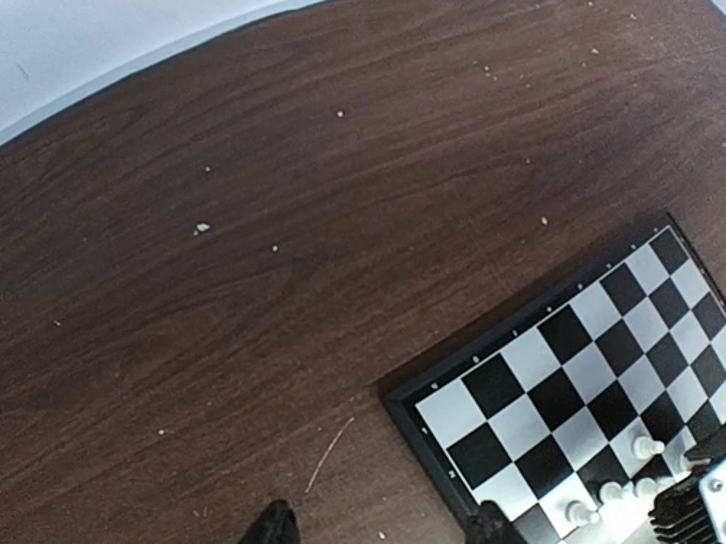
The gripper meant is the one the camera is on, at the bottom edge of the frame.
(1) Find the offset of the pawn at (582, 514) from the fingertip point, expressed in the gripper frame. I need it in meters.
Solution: Right 0.128 meters, down 0.164 meters, forward 0.118 meters
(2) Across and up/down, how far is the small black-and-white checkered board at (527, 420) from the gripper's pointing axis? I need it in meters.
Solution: Right 0.091 meters, down 0.116 meters
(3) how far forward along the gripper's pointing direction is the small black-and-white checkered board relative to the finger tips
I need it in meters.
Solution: Approx. 0.161 meters
